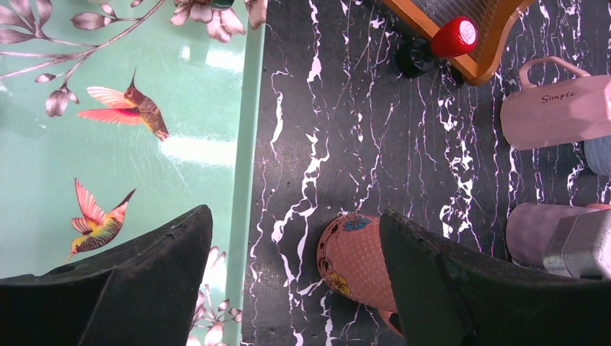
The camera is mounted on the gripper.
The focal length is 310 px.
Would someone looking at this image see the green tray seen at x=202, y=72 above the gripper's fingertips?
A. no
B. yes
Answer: B. yes
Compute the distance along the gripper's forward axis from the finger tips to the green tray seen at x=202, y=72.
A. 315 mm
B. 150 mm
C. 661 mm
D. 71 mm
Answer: B. 150 mm
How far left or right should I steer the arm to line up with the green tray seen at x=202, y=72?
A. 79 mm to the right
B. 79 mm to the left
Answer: B. 79 mm to the left
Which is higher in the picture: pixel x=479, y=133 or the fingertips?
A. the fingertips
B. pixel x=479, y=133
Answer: B. pixel x=479, y=133
